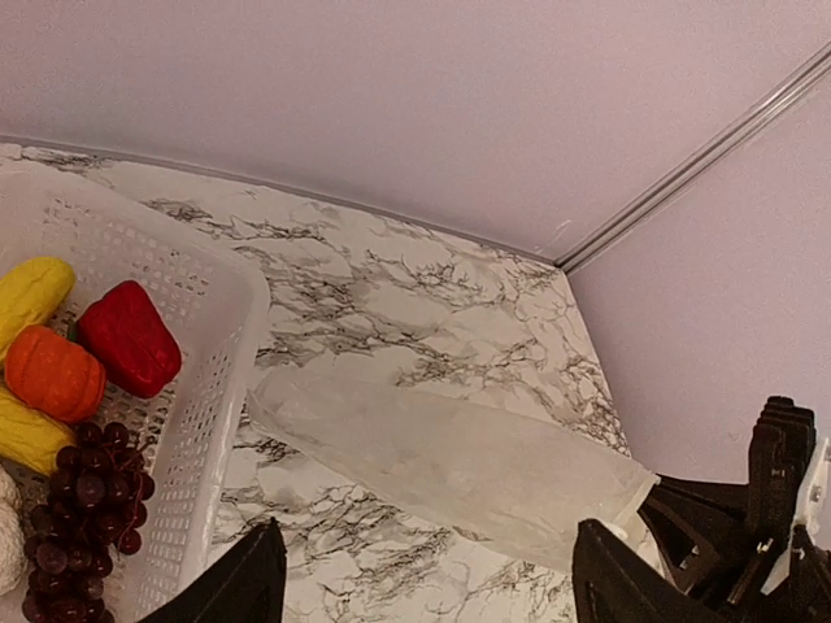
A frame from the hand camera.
Operator: Distance of the white perforated basket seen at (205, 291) from the gripper fingertips (inches)? Use a full sentence.
Robot: The gap from the gripper tips to the white perforated basket is around 11.8 inches.
Operator: How far ahead of the fingertips, along the gripper's axis, is the red pepper (inches)? Use a full sentence.
Robot: Moving straight along its axis, the tool tip reaches the level of the red pepper after 7.0 inches.
Operator: Quick check: fingertips to the orange pumpkin-like round fruit, along the approach axis, how far (inches)? Use a full sentence.
Robot: The gripper's remaining advance to be level with the orange pumpkin-like round fruit is 4.5 inches.
Operator: From the jaws, how far left or right is the orange pumpkin-like round fruit (inches)? Use a full sentence.
Robot: Relative to the jaws, the side-to-side position of the orange pumpkin-like round fruit is 9.4 inches to the left.
Operator: Estimate how far the red pepper sits to the left or right of the gripper tips. Use inches. Use a full sentence.
Robot: To line the gripper up with the red pepper, it needs to move 8.7 inches to the left.
